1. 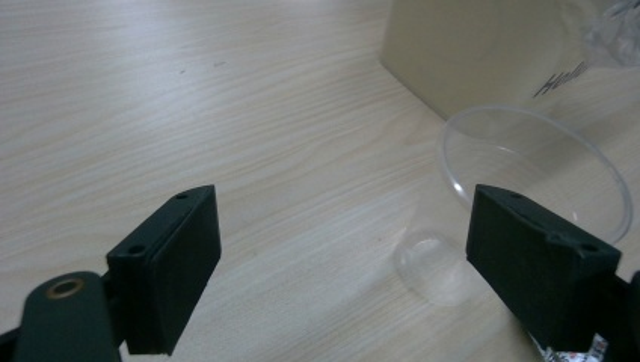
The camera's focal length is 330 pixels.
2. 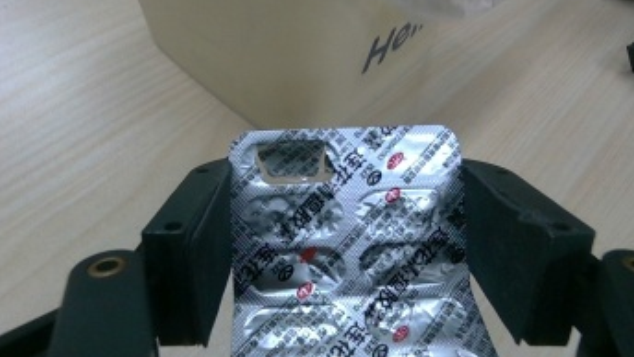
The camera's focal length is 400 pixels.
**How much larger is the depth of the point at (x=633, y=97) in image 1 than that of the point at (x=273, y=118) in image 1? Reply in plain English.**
The depth of the point at (x=633, y=97) in image 1 exceeds that of the point at (x=273, y=118) in image 1 by 7.3 centimeters.

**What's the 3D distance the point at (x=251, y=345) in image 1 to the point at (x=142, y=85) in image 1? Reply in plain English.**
The segment joining the point at (x=251, y=345) in image 1 and the point at (x=142, y=85) in image 1 has a length of 22.0 centimeters.

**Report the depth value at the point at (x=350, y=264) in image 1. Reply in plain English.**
The estimated depth of the point at (x=350, y=264) in image 1 from the camera is 19.1 centimeters.

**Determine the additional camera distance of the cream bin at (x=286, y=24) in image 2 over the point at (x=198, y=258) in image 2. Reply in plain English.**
From the camera, the cream bin at (x=286, y=24) in image 2 is more distant than the point at (x=198, y=258) in image 2 by 7.0 centimeters.

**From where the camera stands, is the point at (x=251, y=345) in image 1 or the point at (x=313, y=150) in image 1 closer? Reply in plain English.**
Of the point at (x=251, y=345) in image 1 and the point at (x=313, y=150) in image 1, the lower depth value goes to the point at (x=251, y=345) in image 1.

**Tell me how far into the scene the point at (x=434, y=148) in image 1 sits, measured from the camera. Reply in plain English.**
Seen from the camera, the point at (x=434, y=148) in image 1 lies at a depth of 25.5 centimeters.

